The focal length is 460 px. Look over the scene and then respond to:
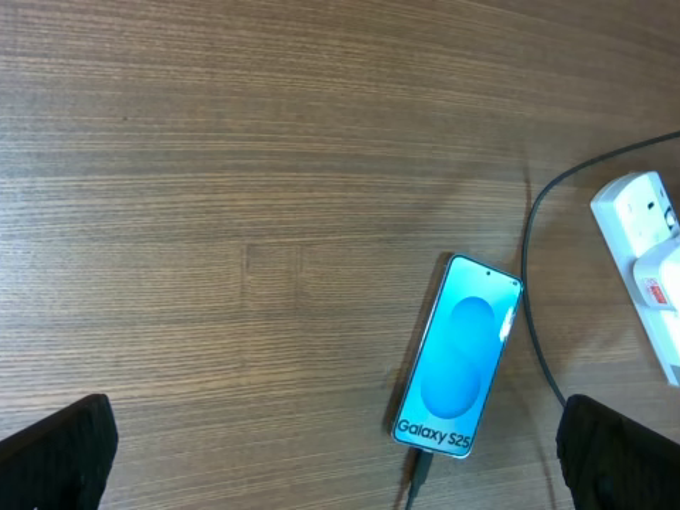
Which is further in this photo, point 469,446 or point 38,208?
point 469,446

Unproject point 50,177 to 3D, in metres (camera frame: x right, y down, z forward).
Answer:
(-0.170, -0.045, 0.268)

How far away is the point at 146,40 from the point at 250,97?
0.227 feet

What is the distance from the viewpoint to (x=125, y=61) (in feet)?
0.914

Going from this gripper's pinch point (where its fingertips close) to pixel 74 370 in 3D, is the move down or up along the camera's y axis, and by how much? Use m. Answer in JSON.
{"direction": "down", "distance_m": 0.035}

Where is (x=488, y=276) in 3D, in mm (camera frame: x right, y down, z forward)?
(114, 17, 352)

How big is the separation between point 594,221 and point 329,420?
28.1 centimetres

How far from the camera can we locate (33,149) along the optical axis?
0.869 feet

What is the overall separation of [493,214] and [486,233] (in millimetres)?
16

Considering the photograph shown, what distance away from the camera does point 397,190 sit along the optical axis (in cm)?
33.7

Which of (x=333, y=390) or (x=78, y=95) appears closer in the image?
(x=78, y=95)

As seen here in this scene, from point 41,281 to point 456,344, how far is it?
280 mm

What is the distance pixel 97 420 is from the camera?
8.8cm

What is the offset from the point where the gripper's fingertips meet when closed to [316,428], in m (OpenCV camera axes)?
(-0.016, 0.089, 0.228)

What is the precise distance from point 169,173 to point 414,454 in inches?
10.55

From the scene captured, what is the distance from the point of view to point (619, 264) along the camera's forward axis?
40.2 cm

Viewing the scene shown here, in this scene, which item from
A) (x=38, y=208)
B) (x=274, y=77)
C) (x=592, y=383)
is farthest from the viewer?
(x=592, y=383)

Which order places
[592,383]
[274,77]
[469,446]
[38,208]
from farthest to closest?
[592,383] → [469,446] → [274,77] → [38,208]

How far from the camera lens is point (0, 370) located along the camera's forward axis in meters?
0.263

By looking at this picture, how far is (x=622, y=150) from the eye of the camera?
403mm

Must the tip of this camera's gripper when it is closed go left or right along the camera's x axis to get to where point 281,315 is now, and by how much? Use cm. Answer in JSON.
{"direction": "left", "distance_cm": 3.9}

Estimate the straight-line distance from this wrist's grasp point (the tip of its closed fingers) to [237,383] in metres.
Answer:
0.227

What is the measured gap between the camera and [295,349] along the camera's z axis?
31.7 cm

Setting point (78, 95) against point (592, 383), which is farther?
point (592, 383)

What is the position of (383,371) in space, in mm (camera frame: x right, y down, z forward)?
(32, 86, 338)

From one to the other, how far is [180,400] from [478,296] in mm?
224

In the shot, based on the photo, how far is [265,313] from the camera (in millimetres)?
310
